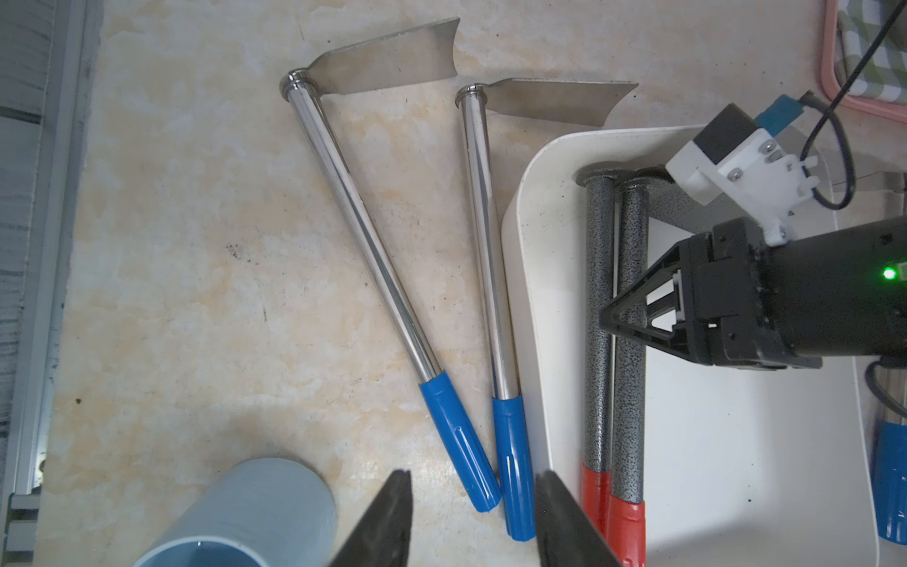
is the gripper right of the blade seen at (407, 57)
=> Yes.
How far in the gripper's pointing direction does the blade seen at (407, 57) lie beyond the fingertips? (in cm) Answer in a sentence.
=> Projected onto the approach axis, the distance from the fingertips to the blade seen at (407, 57) comes to 24 cm.
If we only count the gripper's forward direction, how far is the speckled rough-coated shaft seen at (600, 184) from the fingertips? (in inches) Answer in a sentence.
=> The approach-axis offset between the TCP and the speckled rough-coated shaft seen at (600, 184) is 7 in.
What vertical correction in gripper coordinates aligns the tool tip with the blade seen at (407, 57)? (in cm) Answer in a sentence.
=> For the arm to point straight at the blade seen at (407, 57), its up/down shift in the gripper's frame is 13 cm up.
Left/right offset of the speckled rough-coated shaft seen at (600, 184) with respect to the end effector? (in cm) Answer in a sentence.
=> The lateral offset of the speckled rough-coated shaft seen at (600, 184) from the gripper fingertips is 11 cm right.
